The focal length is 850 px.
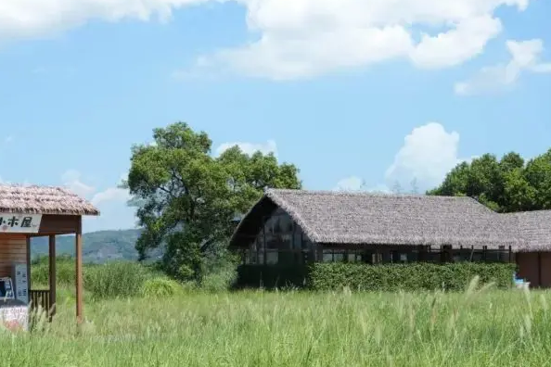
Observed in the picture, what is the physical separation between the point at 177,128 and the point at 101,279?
13828 millimetres

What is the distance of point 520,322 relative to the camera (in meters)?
5.95

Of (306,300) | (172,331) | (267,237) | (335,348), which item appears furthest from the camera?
(267,237)

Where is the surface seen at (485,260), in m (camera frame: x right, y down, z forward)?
(8.50, 3.15, 34.84)

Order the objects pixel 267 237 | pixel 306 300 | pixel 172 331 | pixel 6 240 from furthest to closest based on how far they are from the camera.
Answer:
pixel 267 237, pixel 6 240, pixel 306 300, pixel 172 331

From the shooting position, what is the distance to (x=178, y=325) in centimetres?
851

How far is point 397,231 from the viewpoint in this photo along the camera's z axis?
31.3 meters

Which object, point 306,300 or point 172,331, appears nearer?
point 172,331

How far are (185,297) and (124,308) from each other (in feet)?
20.7

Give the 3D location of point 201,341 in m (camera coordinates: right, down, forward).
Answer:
(-0.56, 1.21, 6.46)

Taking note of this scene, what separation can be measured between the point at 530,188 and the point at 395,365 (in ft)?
145

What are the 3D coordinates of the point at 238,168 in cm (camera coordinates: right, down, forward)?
(-167, -69, 3865)

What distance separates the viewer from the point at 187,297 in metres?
21.6

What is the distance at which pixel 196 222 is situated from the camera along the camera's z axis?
38305 millimetres

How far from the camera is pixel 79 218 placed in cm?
1522

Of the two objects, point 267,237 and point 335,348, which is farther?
point 267,237

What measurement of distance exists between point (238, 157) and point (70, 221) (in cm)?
2460

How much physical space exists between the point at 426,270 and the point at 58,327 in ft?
76.5

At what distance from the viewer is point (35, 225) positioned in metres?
14.5

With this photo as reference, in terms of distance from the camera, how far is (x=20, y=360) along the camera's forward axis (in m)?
5.13

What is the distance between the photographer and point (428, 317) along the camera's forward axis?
18.7 ft

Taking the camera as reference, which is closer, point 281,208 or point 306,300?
point 306,300

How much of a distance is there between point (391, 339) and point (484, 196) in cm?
4455
